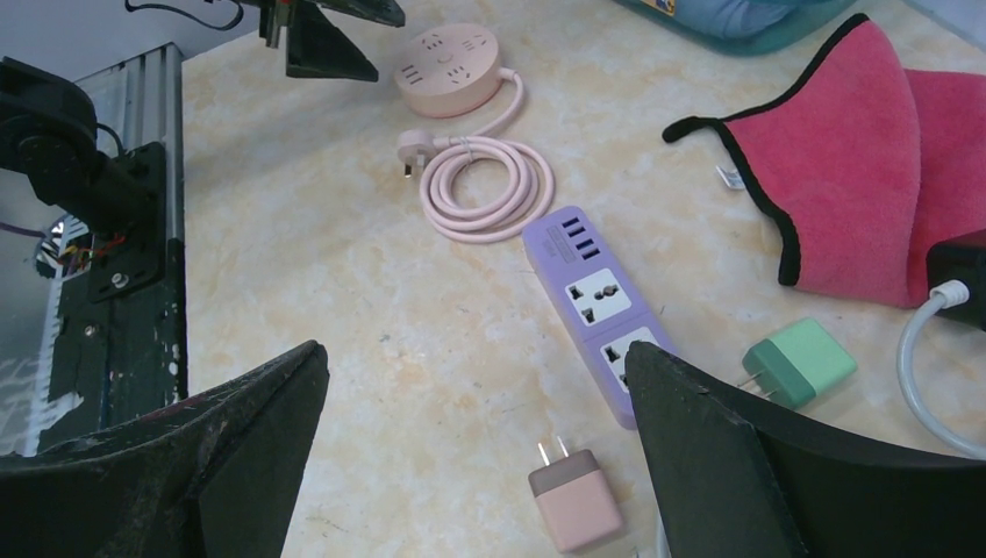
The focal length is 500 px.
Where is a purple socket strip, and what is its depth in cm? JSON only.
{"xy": [600, 305], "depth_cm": 33.1}
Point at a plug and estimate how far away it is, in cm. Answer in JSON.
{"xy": [573, 496], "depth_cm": 28.0}
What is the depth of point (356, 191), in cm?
47.0
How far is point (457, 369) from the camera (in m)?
0.362
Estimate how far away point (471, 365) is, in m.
0.361
